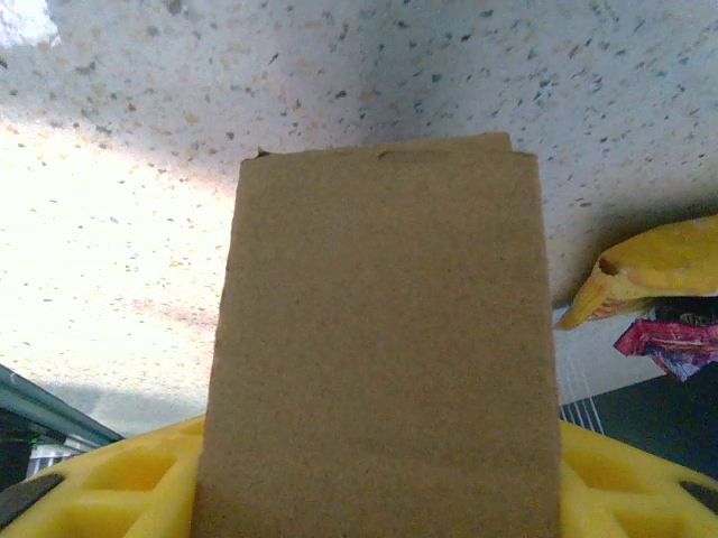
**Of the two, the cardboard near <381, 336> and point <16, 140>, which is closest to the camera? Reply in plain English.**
In the comparison between the cardboard near <381, 336> and point <16, 140>, the closer to the camera is the cardboard near <381, 336>.

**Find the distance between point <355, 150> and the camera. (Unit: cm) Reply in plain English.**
Along the camera's viewing axis, point <355, 150> is 8cm out.

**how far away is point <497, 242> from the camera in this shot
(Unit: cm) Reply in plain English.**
Along the camera's viewing axis, point <497, 242> is 7cm out.

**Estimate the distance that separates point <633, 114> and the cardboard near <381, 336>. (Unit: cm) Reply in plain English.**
Going straight from point <633, 114> to the cardboard near <381, 336> covers 13cm.

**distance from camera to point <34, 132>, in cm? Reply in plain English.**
Point <34, 132> appears at a camera distance of 12cm.

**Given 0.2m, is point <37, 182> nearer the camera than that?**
Yes.

